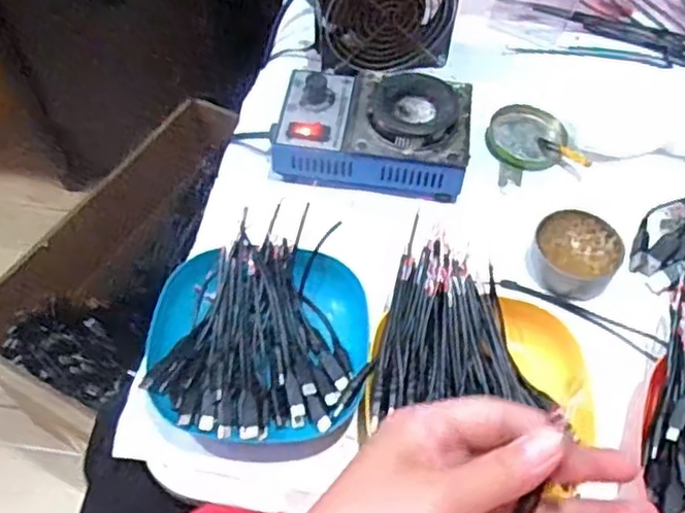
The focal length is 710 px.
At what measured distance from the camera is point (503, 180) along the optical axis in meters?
0.575

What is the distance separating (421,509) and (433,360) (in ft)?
0.586

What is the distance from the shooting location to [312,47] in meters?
0.659

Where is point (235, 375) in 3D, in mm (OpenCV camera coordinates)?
(-68, 76, 453)

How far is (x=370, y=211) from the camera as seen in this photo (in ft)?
1.584

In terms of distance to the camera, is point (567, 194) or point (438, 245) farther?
point (567, 194)

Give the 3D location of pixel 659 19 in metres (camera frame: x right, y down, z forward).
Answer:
(0.316, -0.237, 0.702)

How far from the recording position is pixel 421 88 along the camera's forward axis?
548mm

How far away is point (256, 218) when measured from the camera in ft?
1.622

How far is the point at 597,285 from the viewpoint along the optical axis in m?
0.514

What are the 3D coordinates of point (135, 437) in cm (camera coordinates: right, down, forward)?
(-12.8, 11.2, 43.7)

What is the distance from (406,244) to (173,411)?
0.185 m

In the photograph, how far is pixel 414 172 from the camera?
0.544 meters

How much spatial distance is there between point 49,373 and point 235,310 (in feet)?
1.573

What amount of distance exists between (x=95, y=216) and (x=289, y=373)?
535 mm

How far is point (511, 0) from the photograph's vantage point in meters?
0.691

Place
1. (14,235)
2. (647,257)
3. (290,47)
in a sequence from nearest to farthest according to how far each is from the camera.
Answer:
1. (647,257)
2. (290,47)
3. (14,235)

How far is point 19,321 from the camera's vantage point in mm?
838

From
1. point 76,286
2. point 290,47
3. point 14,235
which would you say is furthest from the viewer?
point 14,235

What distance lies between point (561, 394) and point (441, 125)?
0.718 feet

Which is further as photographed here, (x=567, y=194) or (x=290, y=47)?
(x=290, y=47)

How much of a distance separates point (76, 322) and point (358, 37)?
0.534 m

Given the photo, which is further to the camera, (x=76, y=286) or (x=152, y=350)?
(x=76, y=286)
